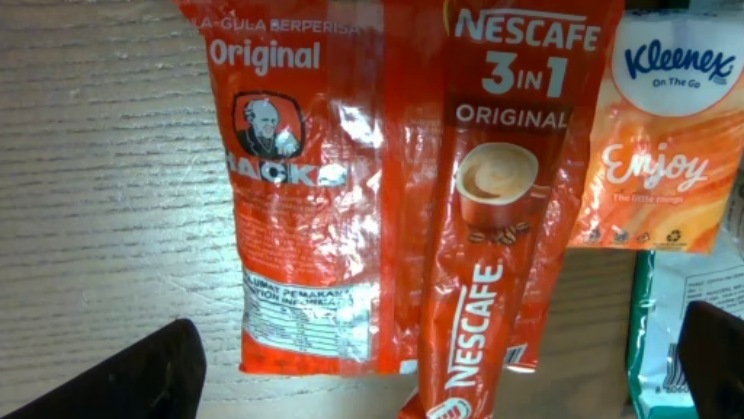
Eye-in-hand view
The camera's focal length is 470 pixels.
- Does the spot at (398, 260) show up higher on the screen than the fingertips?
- Yes.
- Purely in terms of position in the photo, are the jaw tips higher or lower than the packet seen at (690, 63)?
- Lower.
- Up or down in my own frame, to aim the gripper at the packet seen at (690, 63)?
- Up.
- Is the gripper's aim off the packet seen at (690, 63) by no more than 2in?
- No.
